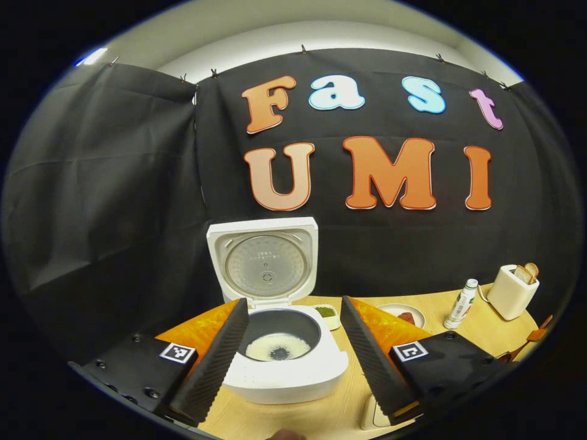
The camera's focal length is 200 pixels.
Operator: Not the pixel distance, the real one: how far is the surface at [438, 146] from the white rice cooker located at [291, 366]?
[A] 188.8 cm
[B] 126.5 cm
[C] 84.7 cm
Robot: [C] 84.7 cm
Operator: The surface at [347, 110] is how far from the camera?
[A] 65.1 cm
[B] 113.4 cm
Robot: [A] 65.1 cm
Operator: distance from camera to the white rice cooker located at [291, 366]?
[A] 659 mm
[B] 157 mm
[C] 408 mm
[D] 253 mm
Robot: [D] 253 mm
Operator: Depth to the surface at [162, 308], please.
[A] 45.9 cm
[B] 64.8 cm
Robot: [B] 64.8 cm
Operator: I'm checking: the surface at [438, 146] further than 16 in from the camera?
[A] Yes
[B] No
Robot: [A] Yes
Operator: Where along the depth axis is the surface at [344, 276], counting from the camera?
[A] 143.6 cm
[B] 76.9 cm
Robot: [B] 76.9 cm
